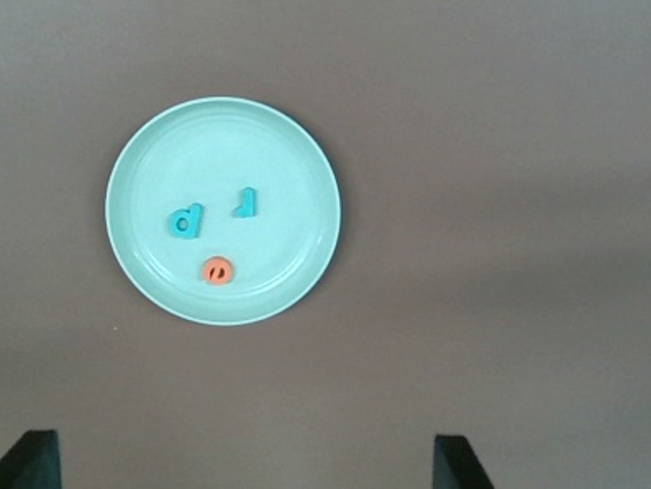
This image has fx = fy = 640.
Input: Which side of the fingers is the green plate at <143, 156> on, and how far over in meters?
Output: left 0.114m
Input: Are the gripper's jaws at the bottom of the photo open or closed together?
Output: The gripper's jaws are open, with a wide gap between them.
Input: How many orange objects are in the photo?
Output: There is one orange object.
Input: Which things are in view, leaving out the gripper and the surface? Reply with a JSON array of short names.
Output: ["turquoise plate", "blue letter-shaped piece", "small blue angular piece", "round orange piece"]
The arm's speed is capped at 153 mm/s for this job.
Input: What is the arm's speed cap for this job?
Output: The arm's speed cap is 153 mm/s.
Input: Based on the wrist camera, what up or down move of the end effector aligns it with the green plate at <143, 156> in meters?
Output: up 0.067m
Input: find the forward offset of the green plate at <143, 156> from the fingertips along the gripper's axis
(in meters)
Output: 0.389m
